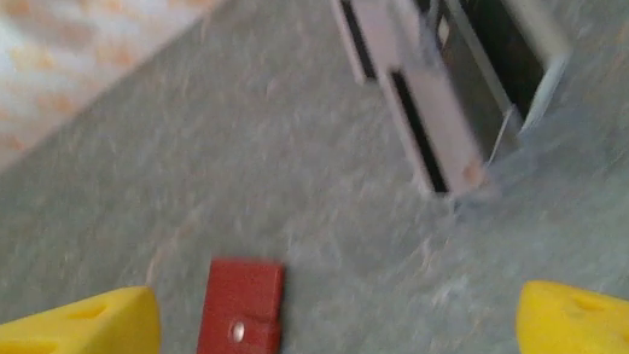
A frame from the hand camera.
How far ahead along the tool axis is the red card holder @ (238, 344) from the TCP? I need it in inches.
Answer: 6.8
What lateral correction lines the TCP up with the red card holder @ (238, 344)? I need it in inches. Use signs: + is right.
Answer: -2.8
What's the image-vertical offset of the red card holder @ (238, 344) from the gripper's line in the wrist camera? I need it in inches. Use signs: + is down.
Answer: 8.8
